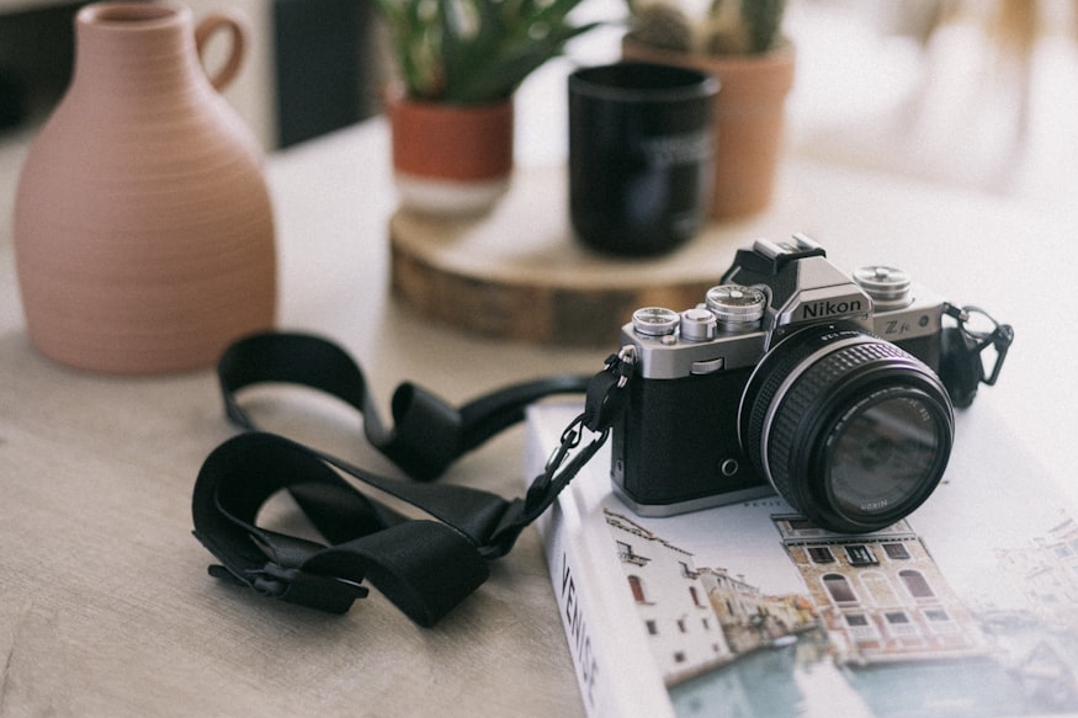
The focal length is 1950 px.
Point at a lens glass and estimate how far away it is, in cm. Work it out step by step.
Position in the image: (882, 453)
Opposite edges: (838, 509), (924, 400)
Apparent span = sqrt((924 - 838)^2 + (509 - 400)^2) = 139 px
Actual span ≈ 5.3 cm
Distance from the camera = focal length * actual span / apparent span = 1950 * 5.3 / 139 = 74.4 cm
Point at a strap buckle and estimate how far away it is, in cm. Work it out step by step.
Position in the image: (306, 588)
Opposite edges: (247, 576), (366, 596)
Apparent span = sqrt((366 - 247)^2 + (596 - 576)^2) = 121 px
Actual span ≈ 4.6 cm
Distance from the camera = focal length * actual span / apparent span = 1950 * 4.6 / 121 = 74.1 cm
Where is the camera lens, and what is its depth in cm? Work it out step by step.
Position in the image: (848, 426)
Opposite edges: (757, 367), (934, 485)
Apparent span = sqrt((934 - 757)^2 + (485 - 367)^2) = 213 px
Actual span ≈ 8.0 cm
Distance from the camera = focal length * actual span / apparent span = 1950 * 8.0 / 213 = 73.2 cm
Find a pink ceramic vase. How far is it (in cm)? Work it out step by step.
Position in the image: (143, 200)
Opposite edges: (139, 370), (150, 0)
Apparent span = sqrt((150 - 139)^2 + (370 - 0)^2) = 370 px
Actual span ≈ 17.2 cm
Distance from the camera = focal length * actual span / apparent span = 1950 * 17.2 / 370 = 90.6 cm
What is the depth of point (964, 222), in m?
1.156
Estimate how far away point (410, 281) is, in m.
1.015
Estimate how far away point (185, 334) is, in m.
0.922
